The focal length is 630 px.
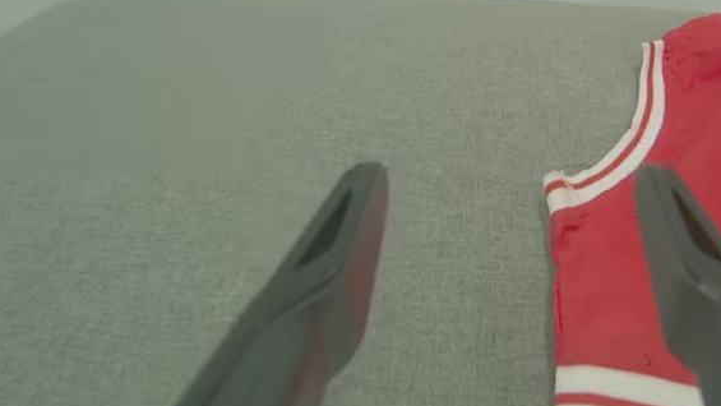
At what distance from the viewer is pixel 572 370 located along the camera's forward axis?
0.192 metres

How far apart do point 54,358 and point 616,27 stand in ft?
1.189

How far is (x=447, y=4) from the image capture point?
1.400ft

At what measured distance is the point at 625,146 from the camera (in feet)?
0.893

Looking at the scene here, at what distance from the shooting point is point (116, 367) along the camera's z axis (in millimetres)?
214

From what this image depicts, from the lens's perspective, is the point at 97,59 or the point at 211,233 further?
the point at 97,59

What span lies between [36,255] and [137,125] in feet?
0.285

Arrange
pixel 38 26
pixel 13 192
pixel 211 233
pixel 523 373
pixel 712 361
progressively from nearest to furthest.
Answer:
pixel 712 361, pixel 523 373, pixel 211 233, pixel 13 192, pixel 38 26

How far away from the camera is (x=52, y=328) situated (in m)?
0.228

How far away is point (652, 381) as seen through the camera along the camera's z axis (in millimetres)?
187

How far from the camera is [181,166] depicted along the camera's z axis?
0.942ft

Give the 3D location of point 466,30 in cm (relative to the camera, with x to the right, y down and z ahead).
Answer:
(6.8, -11.3, 38.5)

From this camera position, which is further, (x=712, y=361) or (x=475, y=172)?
(x=475, y=172)

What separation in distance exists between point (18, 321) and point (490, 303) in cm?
16.1

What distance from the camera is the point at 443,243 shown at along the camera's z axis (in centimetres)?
24.0

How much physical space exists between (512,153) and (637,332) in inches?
4.19

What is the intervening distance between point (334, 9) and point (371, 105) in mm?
141

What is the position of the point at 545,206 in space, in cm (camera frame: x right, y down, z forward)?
(7.8, 0.1, 24.9)

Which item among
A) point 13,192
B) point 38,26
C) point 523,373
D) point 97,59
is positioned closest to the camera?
point 523,373

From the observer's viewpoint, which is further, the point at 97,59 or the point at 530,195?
the point at 97,59

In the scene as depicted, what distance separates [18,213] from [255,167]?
3.68 inches

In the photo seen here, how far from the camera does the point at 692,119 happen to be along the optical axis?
0.932 ft

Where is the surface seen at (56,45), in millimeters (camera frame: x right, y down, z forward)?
(-184, -98, 410)
